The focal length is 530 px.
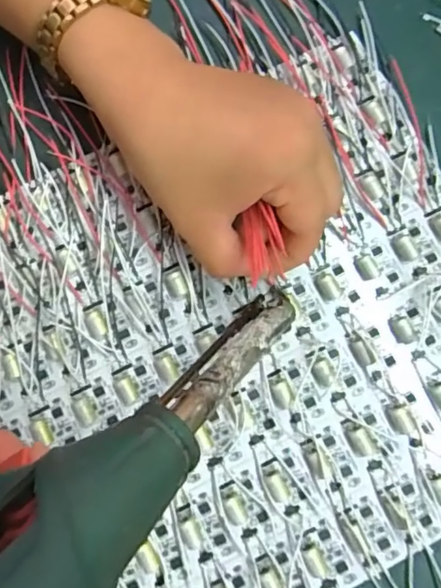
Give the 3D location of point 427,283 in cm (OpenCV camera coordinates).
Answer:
(10.2, -0.8, 27.4)

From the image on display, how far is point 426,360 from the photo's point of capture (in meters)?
0.271

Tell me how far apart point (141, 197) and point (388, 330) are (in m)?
0.140

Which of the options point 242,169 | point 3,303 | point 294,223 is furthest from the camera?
point 3,303

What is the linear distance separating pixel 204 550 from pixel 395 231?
0.179 meters

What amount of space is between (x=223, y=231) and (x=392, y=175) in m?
0.105

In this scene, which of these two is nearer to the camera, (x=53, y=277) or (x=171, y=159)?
(x=171, y=159)

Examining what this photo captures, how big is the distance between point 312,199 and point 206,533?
0.525ft

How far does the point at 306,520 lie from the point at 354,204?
153 millimetres

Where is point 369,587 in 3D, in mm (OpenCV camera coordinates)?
(66, 129, 264)

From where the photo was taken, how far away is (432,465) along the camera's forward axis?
10.54 inches

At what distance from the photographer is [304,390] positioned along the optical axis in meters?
0.267

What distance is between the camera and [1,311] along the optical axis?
0.844ft

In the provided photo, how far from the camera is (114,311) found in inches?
10.37

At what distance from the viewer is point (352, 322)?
271mm

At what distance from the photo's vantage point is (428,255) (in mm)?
275

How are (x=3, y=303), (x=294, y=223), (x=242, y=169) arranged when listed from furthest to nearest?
(x=3, y=303), (x=294, y=223), (x=242, y=169)

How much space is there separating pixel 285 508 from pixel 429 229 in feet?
0.501

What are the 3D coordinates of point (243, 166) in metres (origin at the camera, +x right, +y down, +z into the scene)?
(0.009, -0.051, 0.199)

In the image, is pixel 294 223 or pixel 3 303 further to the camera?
pixel 3 303

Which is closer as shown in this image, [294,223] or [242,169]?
[242,169]

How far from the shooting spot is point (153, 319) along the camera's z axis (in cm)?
26.4

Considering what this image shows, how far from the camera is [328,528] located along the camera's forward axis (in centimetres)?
26.4
